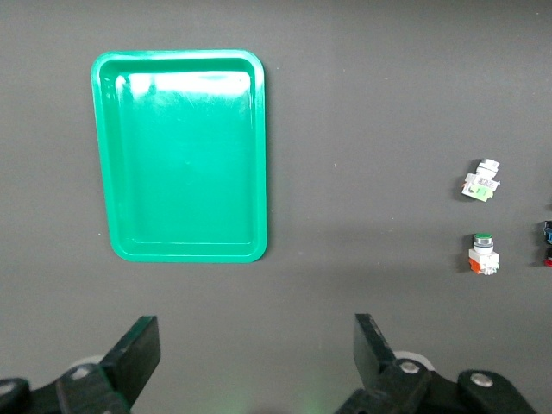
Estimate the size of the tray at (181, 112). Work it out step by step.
Real size: about 33.2 cm
Edge pixels: (177, 51), (180, 262)
Apparent size = sqrt((180 - 177)^2 + (262 - 51)^2) = 211 px
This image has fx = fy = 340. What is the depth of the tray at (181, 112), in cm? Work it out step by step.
Depth = focal length * real size / apparent size = 340 * 33.2 / 211 = 53.5 cm
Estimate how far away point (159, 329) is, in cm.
62.4
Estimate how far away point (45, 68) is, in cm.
52.9
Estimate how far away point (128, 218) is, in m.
0.572
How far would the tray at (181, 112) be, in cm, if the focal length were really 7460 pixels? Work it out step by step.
Depth = focal length * real size / apparent size = 7460 * 33.2 / 211 = 1173.8 cm
